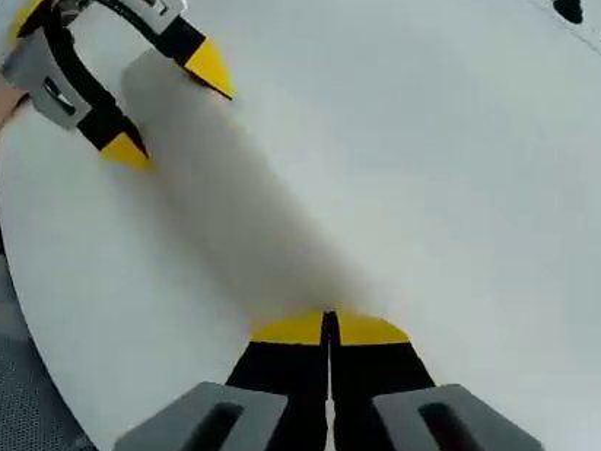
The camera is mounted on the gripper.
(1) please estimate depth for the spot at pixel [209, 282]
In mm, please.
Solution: 169 mm
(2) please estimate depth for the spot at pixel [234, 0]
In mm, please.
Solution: 226 mm
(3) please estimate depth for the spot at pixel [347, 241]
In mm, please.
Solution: 162 mm
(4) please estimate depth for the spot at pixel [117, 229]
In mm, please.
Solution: 188 mm
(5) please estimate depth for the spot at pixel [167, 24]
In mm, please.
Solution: 123 mm
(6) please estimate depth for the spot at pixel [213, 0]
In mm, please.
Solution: 232 mm
